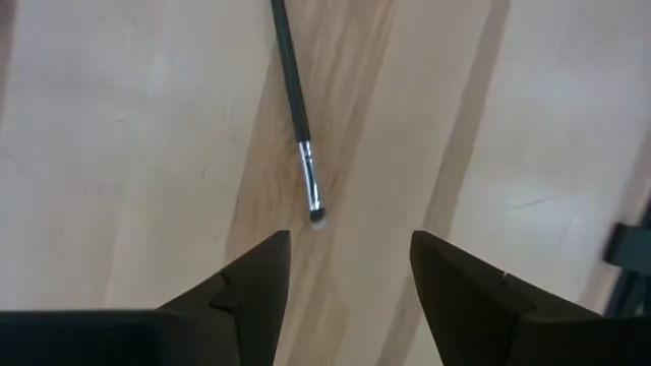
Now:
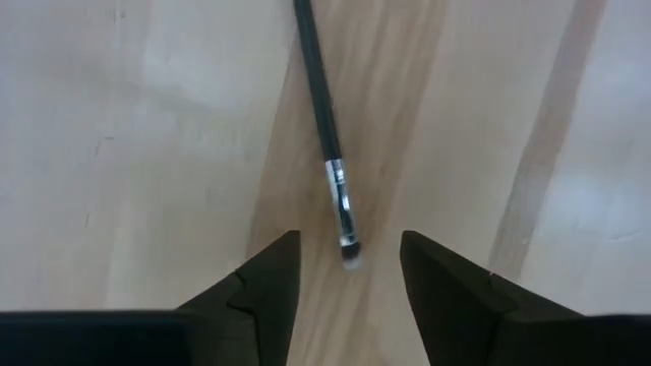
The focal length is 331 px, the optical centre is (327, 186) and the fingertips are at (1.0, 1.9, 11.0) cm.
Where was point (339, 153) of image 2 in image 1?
[308, 136]
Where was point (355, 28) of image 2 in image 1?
[321, 40]
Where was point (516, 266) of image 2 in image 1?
[444, 228]
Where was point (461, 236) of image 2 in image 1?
[403, 204]
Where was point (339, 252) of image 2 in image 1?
[308, 215]
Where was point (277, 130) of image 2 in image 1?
[259, 118]
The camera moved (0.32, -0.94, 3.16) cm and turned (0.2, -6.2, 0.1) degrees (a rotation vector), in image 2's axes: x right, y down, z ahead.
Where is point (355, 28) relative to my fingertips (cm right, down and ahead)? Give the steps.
Same point in image 1: (321, 40)
Lens distortion: small
Without the rotation = (321, 40) rotated by (-0.2, 6.2, -0.1) degrees = (357, 41)
Shift in y = 41 - 28 = 13 px
Pixels from centre = 41 - 186 = -145 px
Depth = (focal length × move down - pixels from centre × move ahead) / shift = (331 × (-0.94) - (-145) × 3.16) / 13 = (-311.14 - (-458.2)) / 13 = 147.06 / 13 = 11.3 cm
Right of the camera = (x - centre x) × depth / focal length = (355 - 327) × 11.3 / 331 = 1.0 cm
Down from the camera = (y - centre y) × depth / focal length = (28 - 186) × 11.3 / 331 = -5.4 cm
From the fingertips = (right, down, depth) - fingertips = (1.0, -5.4, 11.3) - (1.0, 1.9, 11.0) = (0.0, -7.3, 0.3) cm
Between the fingers? no
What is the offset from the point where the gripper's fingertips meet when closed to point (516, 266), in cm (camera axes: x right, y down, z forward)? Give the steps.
Same point in image 1: (444, 228)
Lens distortion: small
Without the rotation = (444, 228) rotated by (-0.2, 6.2, -0.1) degrees = (486, 231)
Shift in y = 231 - 266 = -35 px
Pixels from centre = 231 - 186 = 45 px
Depth = (focal length × move down - pixels from centre × move ahead) / shift = (331 × (-0.94) - 45 × 3.16) / (-35) = (-311.14 - 142.2) / (-35) = -453.34 / (-35) = 13.0 cm
Right of the camera = (x - centre x) × depth / focal length = (516 - 327) × 13.0 / 331 = 7.4 cm
Down from the camera = (y - centre y) × depth / focal length = (266 - 186) × 13.0 / 331 = 3.1 cm
From the fingertips = (right, down, depth) - fingertips = (7.4, 3.1, 13.0) - (1.0, 1.9, 11.0) = (6.4, 1.2, 2.0) cm
Between the fingers? no
